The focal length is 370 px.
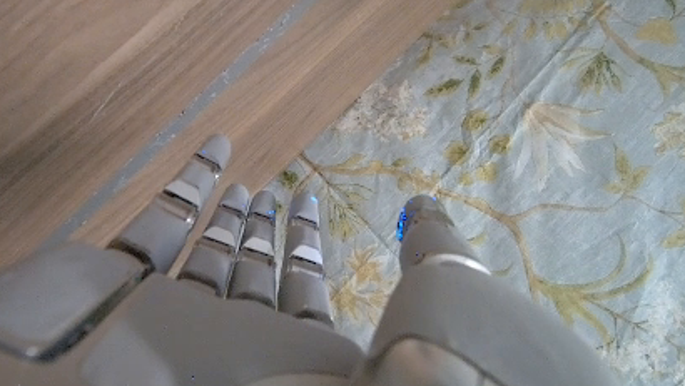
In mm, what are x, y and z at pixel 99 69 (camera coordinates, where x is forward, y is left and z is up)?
(196, 139, 65)

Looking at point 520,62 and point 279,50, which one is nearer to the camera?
point 279,50

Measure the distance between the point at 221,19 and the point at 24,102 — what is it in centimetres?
13.0

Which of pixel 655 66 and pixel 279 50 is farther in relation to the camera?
pixel 655 66

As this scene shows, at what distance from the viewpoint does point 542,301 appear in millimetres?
490

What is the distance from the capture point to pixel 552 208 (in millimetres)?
512

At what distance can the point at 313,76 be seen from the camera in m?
0.415

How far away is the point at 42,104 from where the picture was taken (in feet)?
0.592

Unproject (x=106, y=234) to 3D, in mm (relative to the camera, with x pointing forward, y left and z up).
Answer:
(300, 211, -34)

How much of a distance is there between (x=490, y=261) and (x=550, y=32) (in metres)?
0.307

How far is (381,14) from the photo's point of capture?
17.62 inches

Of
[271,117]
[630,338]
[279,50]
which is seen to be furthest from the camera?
[630,338]

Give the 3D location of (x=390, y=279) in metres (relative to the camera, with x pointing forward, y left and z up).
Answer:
(0.506, -0.059, -0.108)

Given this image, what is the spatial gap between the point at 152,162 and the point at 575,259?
19.27 inches

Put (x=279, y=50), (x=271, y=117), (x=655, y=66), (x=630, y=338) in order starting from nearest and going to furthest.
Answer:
(x=279, y=50) → (x=271, y=117) → (x=630, y=338) → (x=655, y=66)

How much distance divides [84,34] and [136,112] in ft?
0.222

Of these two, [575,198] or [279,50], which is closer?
[279,50]

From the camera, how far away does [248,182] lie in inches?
18.68

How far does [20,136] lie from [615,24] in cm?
68.0

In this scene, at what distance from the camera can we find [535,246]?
0.504m

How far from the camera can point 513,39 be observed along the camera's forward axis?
0.581 meters

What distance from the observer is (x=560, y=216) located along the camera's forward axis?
20.03 inches

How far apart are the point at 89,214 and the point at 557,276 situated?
0.515 m
